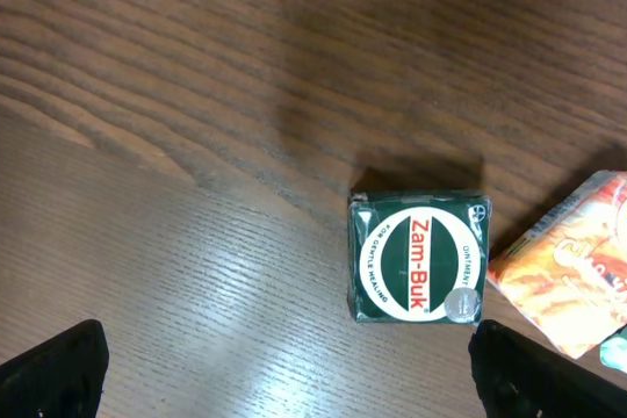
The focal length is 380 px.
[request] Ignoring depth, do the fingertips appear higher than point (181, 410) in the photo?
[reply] yes
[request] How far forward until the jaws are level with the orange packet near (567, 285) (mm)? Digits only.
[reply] 65
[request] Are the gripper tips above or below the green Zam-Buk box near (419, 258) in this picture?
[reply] below
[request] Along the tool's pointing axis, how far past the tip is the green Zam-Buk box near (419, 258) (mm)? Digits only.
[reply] 76
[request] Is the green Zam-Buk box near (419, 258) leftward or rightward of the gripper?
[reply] right
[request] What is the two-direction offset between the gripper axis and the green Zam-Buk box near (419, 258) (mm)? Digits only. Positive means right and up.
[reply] 63, -25
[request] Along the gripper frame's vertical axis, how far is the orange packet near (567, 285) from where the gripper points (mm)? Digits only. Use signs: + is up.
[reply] -32
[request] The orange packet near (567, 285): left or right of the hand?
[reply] right
